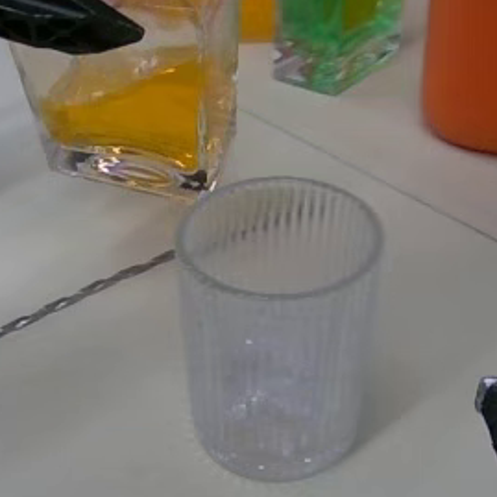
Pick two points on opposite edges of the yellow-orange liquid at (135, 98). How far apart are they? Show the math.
Real span ≈ 8.4 cm
Opposite edges: (57, 82), (227, 118)
Span in the image = sqrt((227 - 57)^2 + (118 - 82)^2) = 174 px
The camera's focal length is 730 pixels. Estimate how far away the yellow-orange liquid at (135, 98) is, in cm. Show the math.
Depth = focal length * real span / span in the image = 730 * 8.4 / 174 = 35.2 cm
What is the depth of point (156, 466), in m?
0.290
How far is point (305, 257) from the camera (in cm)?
27.0
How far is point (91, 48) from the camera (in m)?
0.292
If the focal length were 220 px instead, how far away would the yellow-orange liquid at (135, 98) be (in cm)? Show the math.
Depth = focal length * real span / span in the image = 220 * 8.4 / 174 = 10.6 cm
